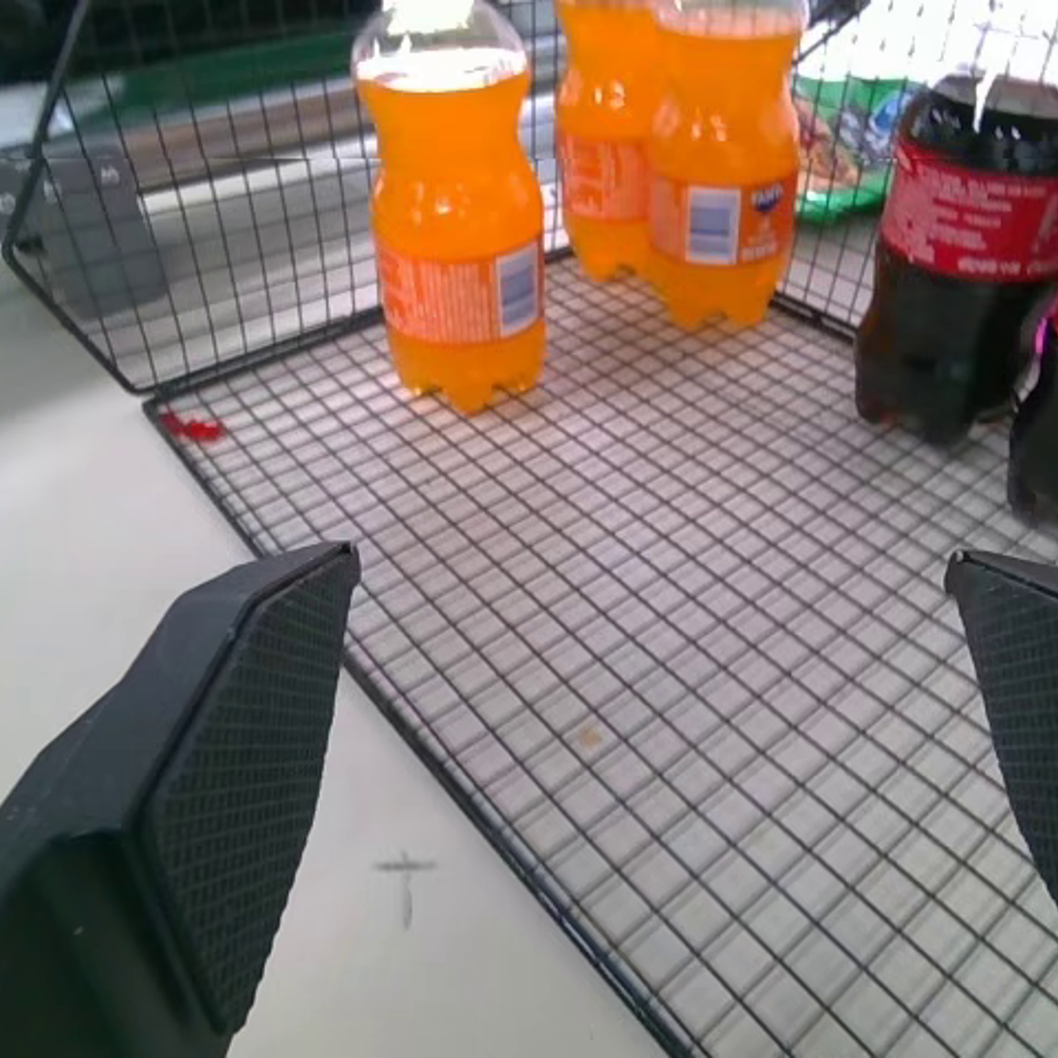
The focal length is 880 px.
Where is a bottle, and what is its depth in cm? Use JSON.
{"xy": [439, 65], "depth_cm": 26.5}
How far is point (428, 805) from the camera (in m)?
0.215
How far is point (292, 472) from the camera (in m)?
0.316
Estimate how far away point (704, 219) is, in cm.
34.8
